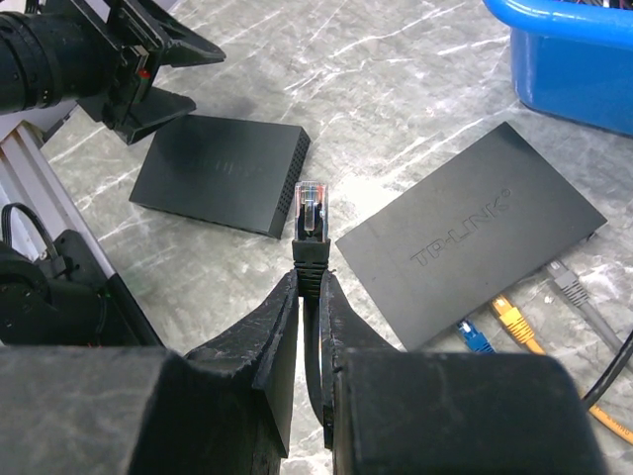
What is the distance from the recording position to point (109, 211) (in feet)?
1.366

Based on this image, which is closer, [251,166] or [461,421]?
[461,421]

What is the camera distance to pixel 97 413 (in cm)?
3.1

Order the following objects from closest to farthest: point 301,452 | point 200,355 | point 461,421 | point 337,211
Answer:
1. point 461,421
2. point 200,355
3. point 301,452
4. point 337,211

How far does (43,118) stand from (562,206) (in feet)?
1.962

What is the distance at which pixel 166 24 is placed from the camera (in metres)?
0.312

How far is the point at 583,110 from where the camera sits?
0.277 m

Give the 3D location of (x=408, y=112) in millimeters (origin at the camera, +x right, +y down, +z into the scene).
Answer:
(75, -108, 343)

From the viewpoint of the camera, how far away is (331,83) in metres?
0.375

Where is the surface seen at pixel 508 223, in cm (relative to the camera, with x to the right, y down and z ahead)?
(12.9, -0.8, 26.9)

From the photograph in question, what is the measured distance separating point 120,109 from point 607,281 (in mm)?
380

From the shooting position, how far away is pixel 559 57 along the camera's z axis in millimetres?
235

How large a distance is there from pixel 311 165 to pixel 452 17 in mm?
189

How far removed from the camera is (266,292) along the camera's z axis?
0.337 meters

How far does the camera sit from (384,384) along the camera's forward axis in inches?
1.27

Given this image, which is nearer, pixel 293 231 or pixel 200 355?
pixel 200 355

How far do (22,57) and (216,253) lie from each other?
197mm

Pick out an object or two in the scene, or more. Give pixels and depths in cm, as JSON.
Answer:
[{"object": "network plug", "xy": [309, 221], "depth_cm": 13.9}, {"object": "TP-Link switch", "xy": [474, 244], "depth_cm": 27.2}]
